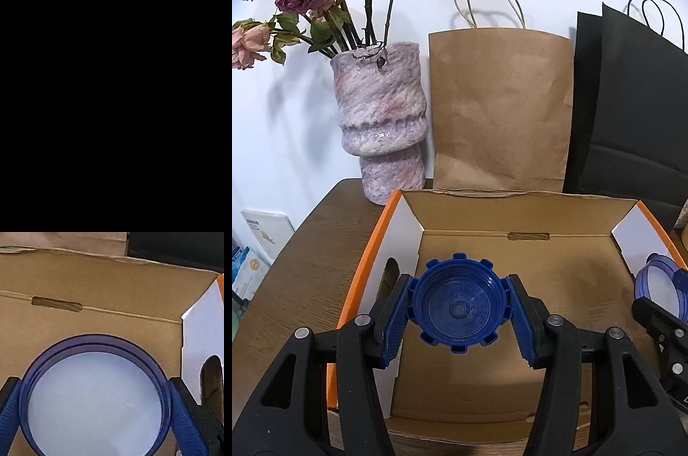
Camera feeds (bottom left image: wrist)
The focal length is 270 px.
the round lid at x=94, y=406 distance from lens (centimetres) ... 11.1
deeper object, pixel x=65, y=299 vs pixel x=159, y=273 ... pixel x=65, y=299
estimated depth of pixel x=28, y=412 (centimetres) ... 10.6
d_depth(pixel x=193, y=275, pixel x=97, y=354) (centimetres) ... 10.3
pixel x=60, y=393 depth value (centimetres) ... 11.3
